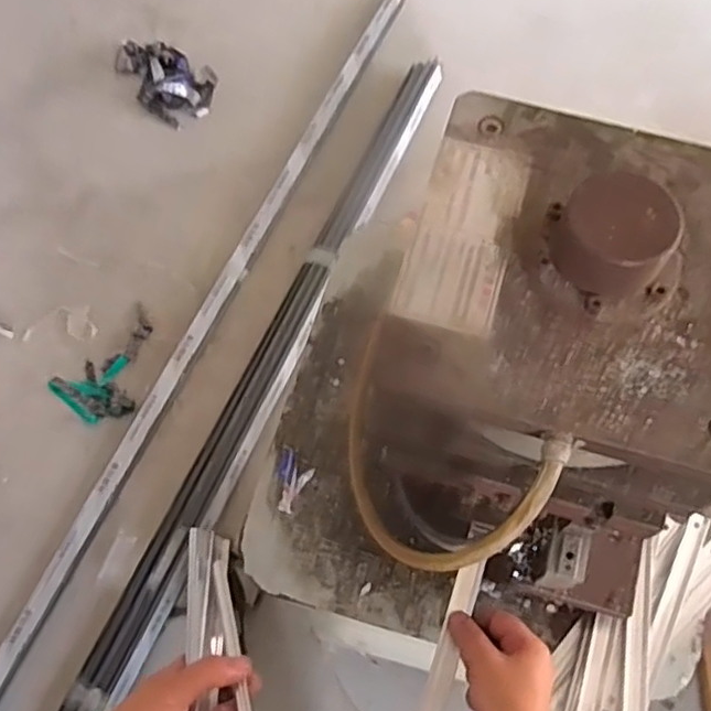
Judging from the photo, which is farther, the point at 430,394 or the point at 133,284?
the point at 133,284

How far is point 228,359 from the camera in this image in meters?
1.66

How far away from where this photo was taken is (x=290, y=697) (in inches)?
52.34

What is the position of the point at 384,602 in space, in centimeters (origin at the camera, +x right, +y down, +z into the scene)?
(2.6, 22.0, 58.8)

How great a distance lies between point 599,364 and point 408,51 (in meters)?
1.85

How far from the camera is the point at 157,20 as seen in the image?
2.19 meters

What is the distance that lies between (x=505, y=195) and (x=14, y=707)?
1385 mm

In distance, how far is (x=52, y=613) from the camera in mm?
1381

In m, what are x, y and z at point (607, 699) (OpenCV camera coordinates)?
(0.210, 0.284, 0.534)

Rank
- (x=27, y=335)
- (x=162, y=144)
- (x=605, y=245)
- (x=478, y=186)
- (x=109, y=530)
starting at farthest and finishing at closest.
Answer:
(x=162, y=144) → (x=27, y=335) → (x=109, y=530) → (x=478, y=186) → (x=605, y=245)

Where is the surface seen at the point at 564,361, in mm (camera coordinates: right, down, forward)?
(119, 5, 397)

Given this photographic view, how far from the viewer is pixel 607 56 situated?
235.6cm

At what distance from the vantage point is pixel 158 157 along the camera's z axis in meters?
1.93

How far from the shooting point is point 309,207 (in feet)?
6.25

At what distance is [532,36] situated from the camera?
95.92 inches

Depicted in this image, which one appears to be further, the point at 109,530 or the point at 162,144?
the point at 162,144

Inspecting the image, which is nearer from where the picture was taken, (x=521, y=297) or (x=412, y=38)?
(x=521, y=297)

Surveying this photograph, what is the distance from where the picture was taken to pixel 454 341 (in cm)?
39.8

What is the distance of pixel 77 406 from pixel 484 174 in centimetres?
138.7

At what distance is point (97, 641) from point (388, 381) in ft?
4.03

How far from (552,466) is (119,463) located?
1333 millimetres

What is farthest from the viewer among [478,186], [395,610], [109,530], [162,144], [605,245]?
[162,144]

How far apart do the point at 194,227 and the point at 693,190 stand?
5.060 feet
